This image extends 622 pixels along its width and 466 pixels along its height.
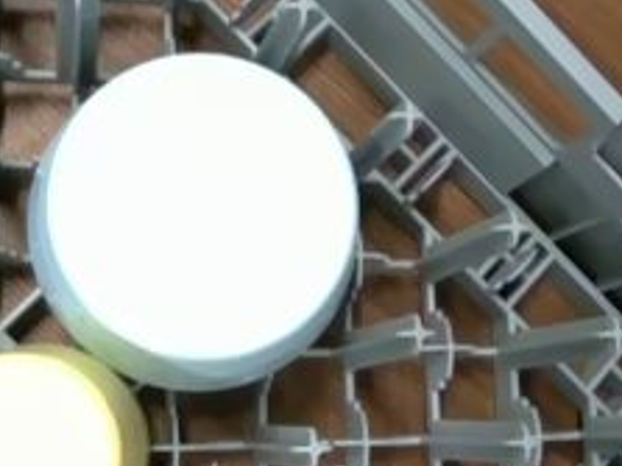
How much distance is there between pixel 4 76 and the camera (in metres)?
0.372

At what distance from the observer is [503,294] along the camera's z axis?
0.407 metres

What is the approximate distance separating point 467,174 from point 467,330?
0.069m

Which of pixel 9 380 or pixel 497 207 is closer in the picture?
pixel 9 380

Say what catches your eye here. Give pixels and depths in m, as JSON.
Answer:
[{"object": "yellow cup", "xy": [32, 459], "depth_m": 0.238}, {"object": "mint bowl", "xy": [196, 216], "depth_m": 0.286}]

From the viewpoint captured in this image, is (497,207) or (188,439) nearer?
(188,439)

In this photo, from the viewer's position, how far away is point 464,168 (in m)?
0.407

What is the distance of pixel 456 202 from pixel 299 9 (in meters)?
0.109

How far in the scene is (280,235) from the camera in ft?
0.951

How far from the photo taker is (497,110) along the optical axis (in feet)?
1.197

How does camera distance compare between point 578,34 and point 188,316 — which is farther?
point 578,34

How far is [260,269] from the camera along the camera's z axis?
0.287 m

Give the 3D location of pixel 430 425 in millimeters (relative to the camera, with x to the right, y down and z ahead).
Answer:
(51, 82, 381)

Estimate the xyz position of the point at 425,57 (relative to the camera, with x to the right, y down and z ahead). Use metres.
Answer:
(0.046, -0.070, 0.373)

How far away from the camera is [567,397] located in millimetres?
400

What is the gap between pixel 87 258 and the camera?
277 mm

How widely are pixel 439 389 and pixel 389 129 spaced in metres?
0.126

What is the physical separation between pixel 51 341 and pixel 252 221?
113 mm
